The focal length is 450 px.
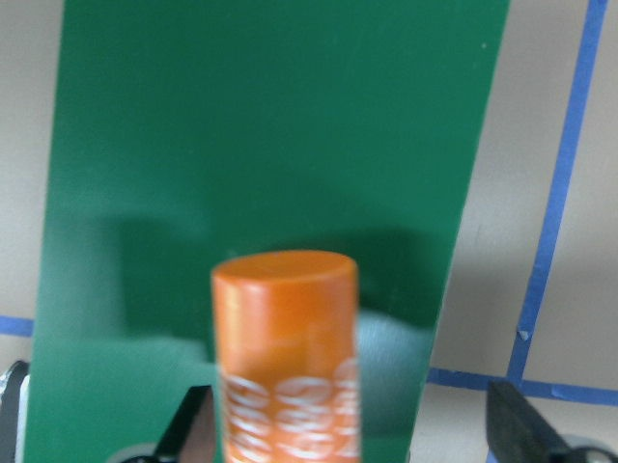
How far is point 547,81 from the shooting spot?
0.773 ft

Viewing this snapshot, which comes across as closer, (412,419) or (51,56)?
(412,419)

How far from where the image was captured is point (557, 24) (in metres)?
0.231

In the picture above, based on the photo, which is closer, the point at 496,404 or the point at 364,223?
the point at 496,404

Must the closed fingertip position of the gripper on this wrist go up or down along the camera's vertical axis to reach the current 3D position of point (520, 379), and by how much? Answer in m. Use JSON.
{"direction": "down", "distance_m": 0.028}

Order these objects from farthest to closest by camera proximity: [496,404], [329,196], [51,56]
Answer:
[51,56] > [329,196] > [496,404]

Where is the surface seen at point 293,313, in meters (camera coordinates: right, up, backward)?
(-0.005, -0.023, -0.128)

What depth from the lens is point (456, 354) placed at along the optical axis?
255 mm

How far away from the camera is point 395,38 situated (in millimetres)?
151

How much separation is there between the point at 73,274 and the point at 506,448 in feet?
0.493

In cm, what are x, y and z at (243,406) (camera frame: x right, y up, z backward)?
(-2.0, -5.2, -13.4)

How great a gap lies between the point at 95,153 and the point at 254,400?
0.096 meters

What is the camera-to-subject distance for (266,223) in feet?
0.517

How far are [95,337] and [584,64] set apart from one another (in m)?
0.266

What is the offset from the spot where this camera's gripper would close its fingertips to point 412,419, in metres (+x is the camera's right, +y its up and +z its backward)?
(0.027, -0.014, -0.012)

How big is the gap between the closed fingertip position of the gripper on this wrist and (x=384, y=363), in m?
0.019

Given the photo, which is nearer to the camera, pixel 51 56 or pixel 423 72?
pixel 423 72

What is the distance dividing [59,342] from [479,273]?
20.5 cm

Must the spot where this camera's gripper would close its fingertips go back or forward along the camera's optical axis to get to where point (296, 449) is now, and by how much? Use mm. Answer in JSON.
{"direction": "back", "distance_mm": 28}

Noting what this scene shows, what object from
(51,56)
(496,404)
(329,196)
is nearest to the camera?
(496,404)

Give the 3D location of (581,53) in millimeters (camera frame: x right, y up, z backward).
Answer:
(142, 95, -234)

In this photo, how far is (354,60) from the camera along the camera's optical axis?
0.495ft

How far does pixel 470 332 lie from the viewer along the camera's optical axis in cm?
25.4

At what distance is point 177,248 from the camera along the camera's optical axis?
0.516ft

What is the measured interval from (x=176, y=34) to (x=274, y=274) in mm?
85

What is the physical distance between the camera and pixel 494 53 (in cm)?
15.3

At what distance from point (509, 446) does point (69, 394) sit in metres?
0.150
